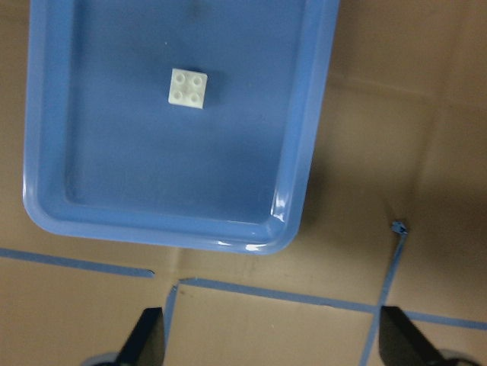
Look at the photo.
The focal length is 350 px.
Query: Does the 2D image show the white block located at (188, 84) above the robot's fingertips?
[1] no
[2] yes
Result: 2
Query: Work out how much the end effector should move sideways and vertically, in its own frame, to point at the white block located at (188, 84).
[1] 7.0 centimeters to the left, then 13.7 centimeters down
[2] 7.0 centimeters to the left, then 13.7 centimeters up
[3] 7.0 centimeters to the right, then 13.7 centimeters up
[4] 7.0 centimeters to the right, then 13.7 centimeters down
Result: 2
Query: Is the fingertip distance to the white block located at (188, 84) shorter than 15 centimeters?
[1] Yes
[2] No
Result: 2
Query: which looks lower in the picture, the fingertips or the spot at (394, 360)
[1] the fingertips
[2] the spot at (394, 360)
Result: 2
